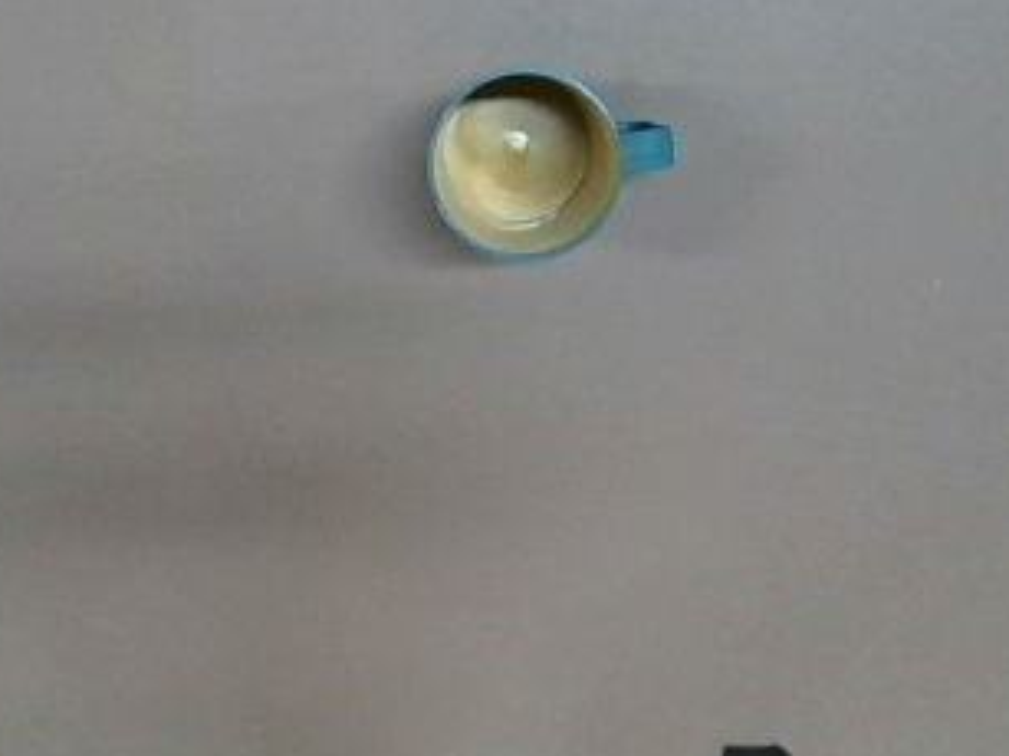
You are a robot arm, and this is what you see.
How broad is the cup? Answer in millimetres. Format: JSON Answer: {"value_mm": 92}
